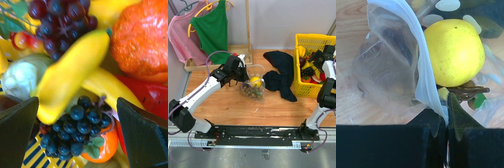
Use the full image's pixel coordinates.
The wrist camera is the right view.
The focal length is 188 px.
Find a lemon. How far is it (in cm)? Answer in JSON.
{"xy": [454, 53], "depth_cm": 18.4}
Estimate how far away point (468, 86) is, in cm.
21.9
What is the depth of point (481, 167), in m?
0.030
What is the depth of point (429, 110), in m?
0.101
